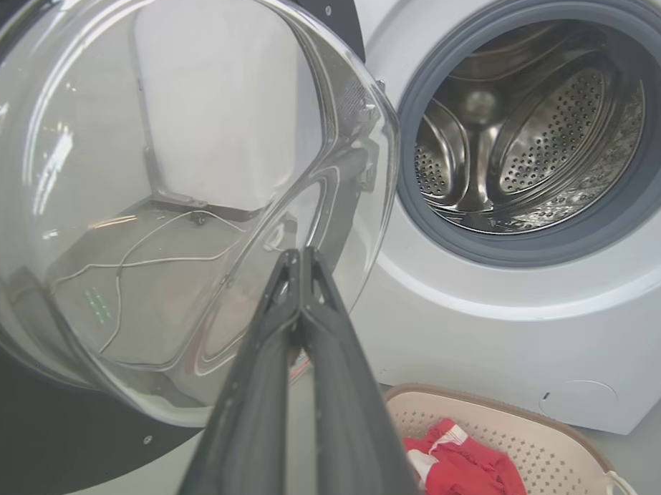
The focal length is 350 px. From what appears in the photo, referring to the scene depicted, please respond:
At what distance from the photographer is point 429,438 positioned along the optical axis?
0.529 m

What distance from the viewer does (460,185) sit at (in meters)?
0.865

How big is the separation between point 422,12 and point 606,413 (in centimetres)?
68.6

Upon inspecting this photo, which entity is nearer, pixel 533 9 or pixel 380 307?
pixel 533 9

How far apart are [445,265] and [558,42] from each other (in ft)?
1.661

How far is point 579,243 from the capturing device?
0.489m

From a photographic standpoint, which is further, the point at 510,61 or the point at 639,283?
the point at 510,61

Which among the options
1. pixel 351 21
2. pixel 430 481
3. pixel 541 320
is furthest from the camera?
pixel 541 320

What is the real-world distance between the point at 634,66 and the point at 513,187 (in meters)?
0.440

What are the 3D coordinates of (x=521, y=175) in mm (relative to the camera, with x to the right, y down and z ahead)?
(434, -164, 818)

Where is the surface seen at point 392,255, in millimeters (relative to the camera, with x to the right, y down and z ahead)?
(95, 11, 552)

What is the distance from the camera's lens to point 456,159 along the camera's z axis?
836 millimetres

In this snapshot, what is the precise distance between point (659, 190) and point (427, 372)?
424 millimetres

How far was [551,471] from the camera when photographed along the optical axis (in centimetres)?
50.5

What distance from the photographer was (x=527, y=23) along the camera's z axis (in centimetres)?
38.0

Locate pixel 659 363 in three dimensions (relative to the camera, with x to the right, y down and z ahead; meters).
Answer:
(0.489, 0.172, 0.533)

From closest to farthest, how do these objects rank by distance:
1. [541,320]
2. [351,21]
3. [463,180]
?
[351,21], [541,320], [463,180]

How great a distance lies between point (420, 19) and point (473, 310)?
0.408 m

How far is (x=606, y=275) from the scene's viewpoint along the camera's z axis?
1.643 ft

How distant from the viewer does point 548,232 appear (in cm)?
51.4

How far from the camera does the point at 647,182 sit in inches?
17.28

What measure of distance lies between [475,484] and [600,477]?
15.4 cm
